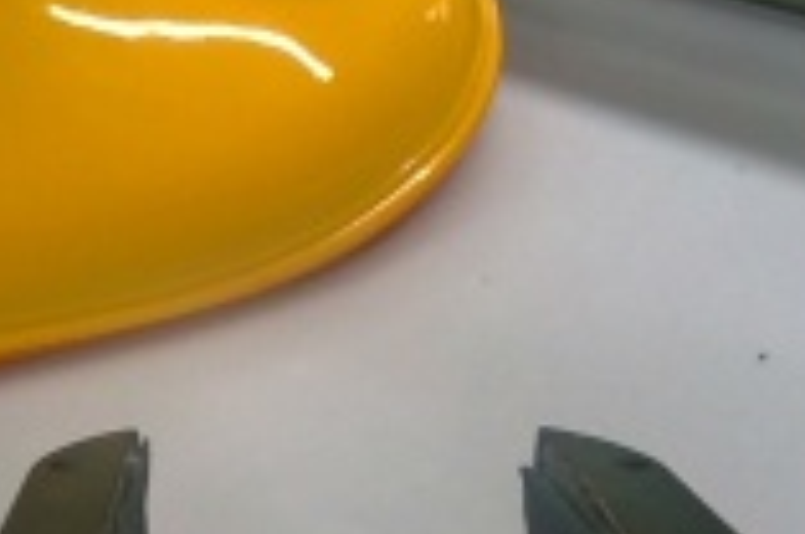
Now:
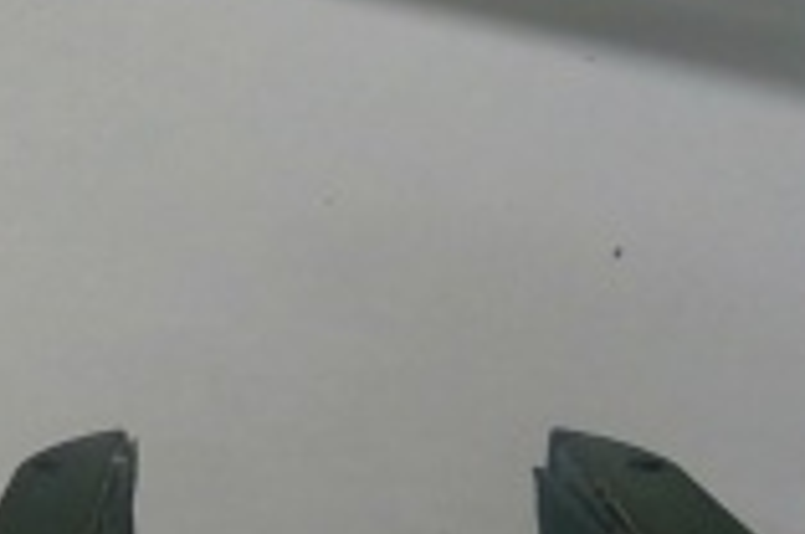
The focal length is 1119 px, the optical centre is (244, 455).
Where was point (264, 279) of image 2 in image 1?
[420, 347]
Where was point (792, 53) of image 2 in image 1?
out of view
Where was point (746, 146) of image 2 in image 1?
out of view
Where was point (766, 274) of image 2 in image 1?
out of view
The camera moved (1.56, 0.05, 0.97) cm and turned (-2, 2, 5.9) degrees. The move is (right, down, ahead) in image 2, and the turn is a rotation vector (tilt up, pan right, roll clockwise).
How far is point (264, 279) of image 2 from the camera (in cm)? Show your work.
Match in image 1: (420, 347)
Lens distortion: small
Without the rotation = (420, 347) rotated by (2, -2, -5.9) degrees = (367, 293)
Parallax in x = 367 - 264 = 103 px
Pixels from centre = 367 - 244 = 123 px
Depth = (focal length * move right - pixels from centre * move ahead) / parallax = (1119 * 1.56 - 123 * 0.97) / 103 = (1745.64 - 119.31) / 103 = 1626.33 / 103 = 15.8 cm
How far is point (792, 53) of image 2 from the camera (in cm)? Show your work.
Match in image 1: out of view, so can't triangulate
Estimated depth ~ 16.7 cm
